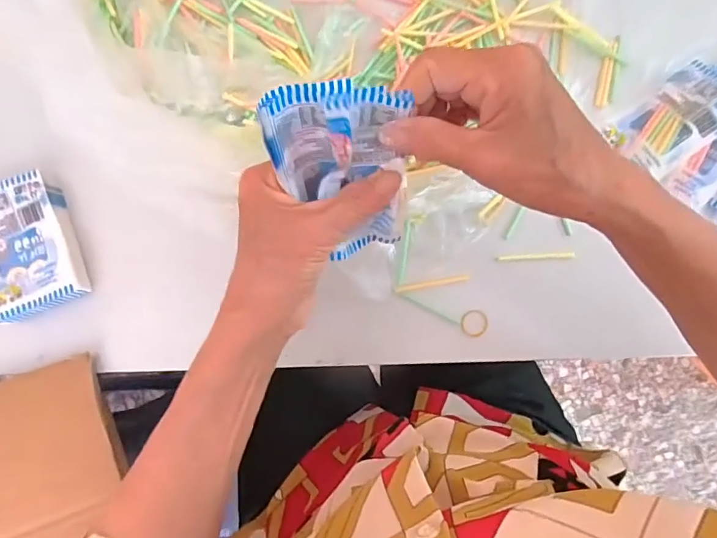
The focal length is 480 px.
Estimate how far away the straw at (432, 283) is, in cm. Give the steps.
Edge pixels: (395, 290), (469, 276)
Actual size ≈ 5.9 cm
Size in the image = √((469 - 395)² + (290 - 276)²) = 75 px
Distance from the camera = focal length · actual size / size in the image = 480 · 5.9 / 75 = 37.8 cm
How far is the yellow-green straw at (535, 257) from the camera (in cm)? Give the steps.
Edge pixels: (496, 258), (575, 255)
Actual size ≈ 6.3 cm
Size in the image = √((575 - 496)² + (258 - 255)²) = 79 px
Distance from the camera = focal length · actual size / size in the image = 480 · 6.3 / 79 = 38.3 cm
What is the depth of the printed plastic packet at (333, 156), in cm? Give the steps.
Edge pixels: (338, 78), (338, 261)
Actual size ≈ 10.2 cm
Size in the image = 261 - 78 = 183 px
Distance from the camera = focal length · actual size / size in the image = 480 · 10.2 / 183 = 26.8 cm
